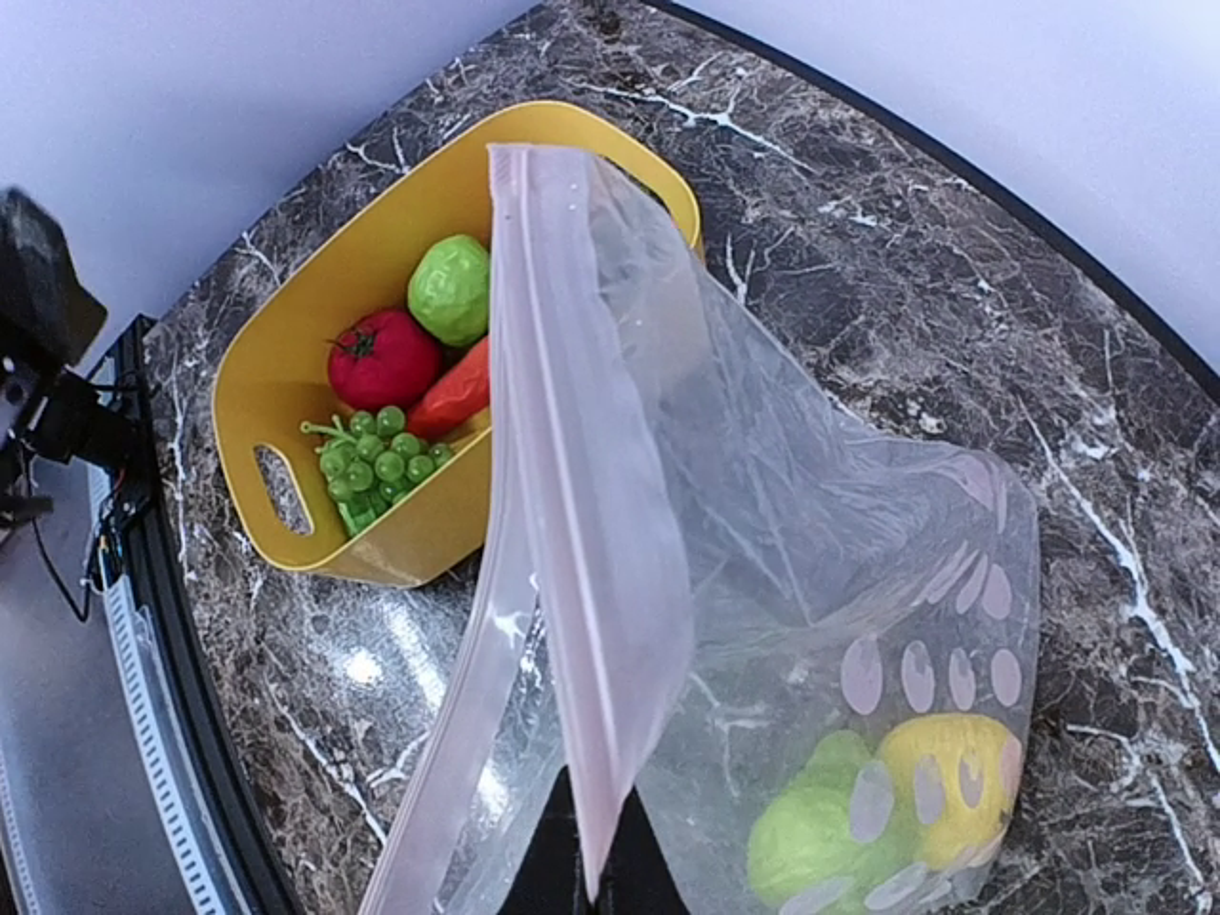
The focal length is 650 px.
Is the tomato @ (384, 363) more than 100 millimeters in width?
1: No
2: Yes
1
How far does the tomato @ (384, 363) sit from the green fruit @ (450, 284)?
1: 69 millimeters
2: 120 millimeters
1
